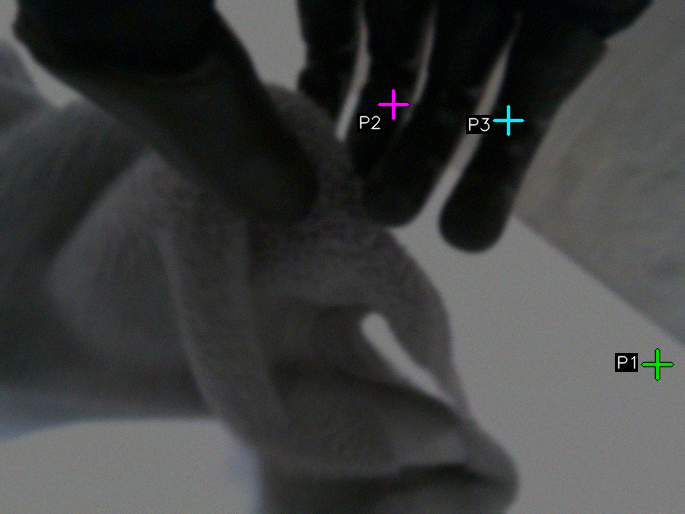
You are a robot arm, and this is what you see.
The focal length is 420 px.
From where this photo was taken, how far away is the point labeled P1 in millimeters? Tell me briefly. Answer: Depth: 490 millimeters.
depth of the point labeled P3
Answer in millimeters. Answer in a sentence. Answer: That's 119 millimeters.
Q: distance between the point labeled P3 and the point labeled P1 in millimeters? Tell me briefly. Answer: Best guess: 522 millimeters.
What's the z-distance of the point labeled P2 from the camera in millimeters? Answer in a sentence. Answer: The depth is 139 millimeters.
